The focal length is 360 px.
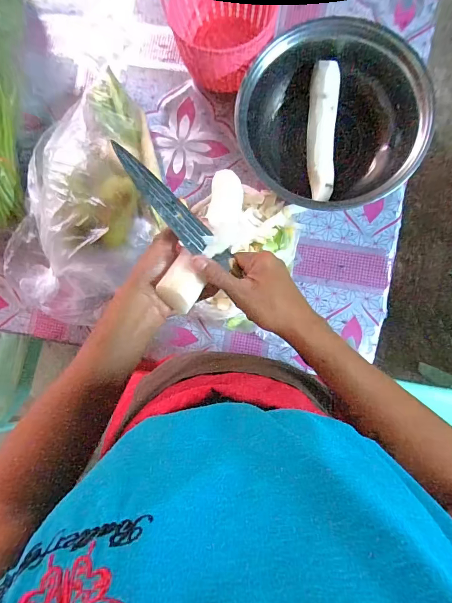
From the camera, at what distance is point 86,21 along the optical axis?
651 mm

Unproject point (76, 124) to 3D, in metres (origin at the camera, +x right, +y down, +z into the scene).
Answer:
(-0.233, -0.276, 0.557)

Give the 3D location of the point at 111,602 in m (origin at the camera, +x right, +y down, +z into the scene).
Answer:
(-0.045, 0.118, 0.140)

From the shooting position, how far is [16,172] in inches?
23.10

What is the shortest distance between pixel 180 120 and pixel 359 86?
307mm

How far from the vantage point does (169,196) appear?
36.0cm

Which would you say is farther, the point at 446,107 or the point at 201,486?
the point at 446,107

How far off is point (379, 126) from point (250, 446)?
1.895 feet

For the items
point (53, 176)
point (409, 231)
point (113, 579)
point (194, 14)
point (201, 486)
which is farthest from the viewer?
point (409, 231)

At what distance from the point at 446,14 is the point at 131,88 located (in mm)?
1320

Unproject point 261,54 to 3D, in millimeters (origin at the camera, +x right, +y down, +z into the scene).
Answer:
(53, -364, 527)

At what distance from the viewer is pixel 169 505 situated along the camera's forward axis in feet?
0.580

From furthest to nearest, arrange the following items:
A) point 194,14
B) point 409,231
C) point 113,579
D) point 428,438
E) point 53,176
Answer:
point 409,231, point 194,14, point 53,176, point 428,438, point 113,579

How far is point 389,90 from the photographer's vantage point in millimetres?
570

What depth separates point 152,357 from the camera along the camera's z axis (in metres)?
0.610

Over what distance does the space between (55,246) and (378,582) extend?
0.527m

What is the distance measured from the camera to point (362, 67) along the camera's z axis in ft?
1.929

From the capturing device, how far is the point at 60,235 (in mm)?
520

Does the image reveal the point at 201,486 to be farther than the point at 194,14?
No

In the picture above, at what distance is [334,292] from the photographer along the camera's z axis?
60.2cm

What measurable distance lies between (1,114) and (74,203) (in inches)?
8.41

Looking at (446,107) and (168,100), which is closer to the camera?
(168,100)

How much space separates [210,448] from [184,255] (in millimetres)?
212
